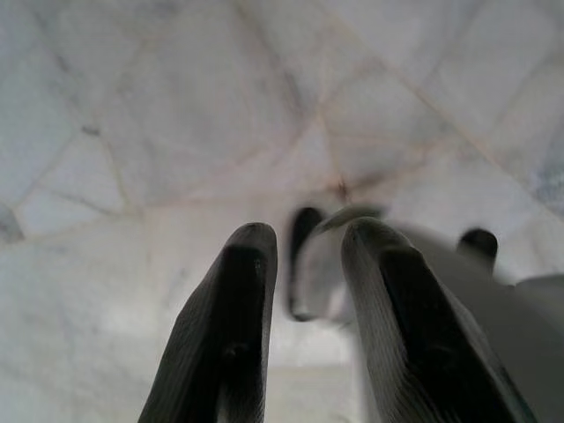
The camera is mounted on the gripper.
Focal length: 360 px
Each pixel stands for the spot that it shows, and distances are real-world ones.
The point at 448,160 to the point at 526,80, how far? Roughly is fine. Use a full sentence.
The direct distance between the point at 448,160 and the point at 526,80 works out to 20 centimetres.
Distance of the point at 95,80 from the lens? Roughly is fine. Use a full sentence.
Measured from the camera, the point at 95,80 is 64 centimetres away.
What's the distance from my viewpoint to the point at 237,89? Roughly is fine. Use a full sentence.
Measured from the camera, the point at 237,89 is 64 centimetres away.
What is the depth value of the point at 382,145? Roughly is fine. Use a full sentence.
From where the picture was taken, the point at 382,145 is about 64 centimetres away.
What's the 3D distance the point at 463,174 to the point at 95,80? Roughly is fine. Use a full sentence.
The estimated distance from the point at 95,80 to the point at 463,174 is 69 centimetres.
